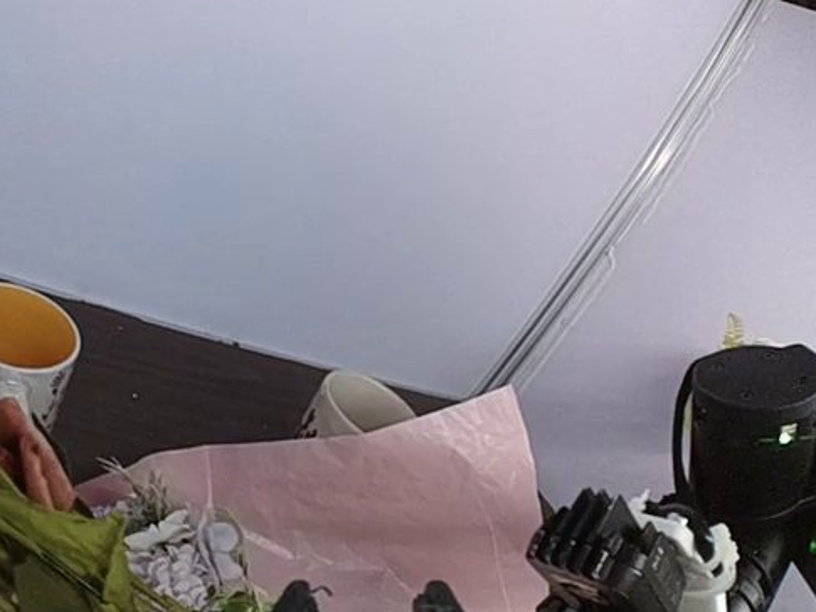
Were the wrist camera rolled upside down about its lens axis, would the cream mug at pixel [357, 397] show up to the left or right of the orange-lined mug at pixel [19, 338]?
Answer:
left
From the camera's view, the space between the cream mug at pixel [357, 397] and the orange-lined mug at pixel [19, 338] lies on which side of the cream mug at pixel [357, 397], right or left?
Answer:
left
